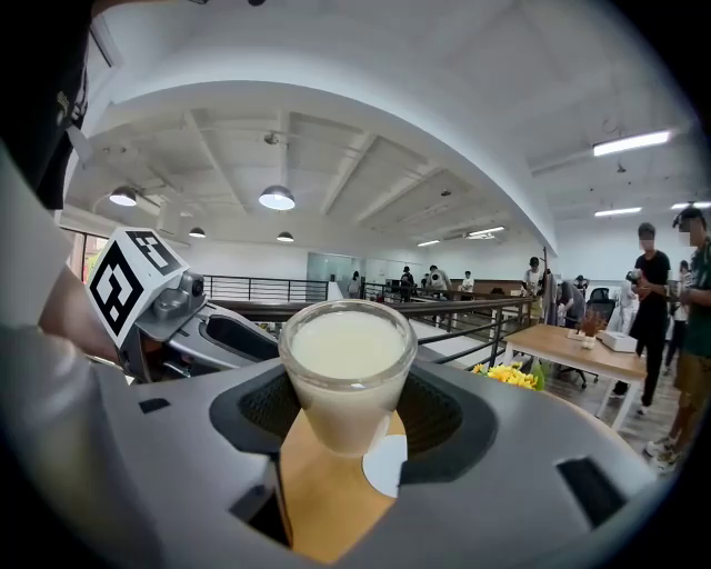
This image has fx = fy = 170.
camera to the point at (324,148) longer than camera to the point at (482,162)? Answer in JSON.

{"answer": true}

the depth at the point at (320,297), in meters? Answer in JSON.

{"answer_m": 6.18}

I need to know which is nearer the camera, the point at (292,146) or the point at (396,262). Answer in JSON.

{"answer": "point at (292,146)"}

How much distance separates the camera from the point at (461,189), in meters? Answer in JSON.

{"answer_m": 3.27}

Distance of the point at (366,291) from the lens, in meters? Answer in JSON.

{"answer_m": 6.43}

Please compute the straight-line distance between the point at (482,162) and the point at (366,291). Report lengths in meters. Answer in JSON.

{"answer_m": 5.55}

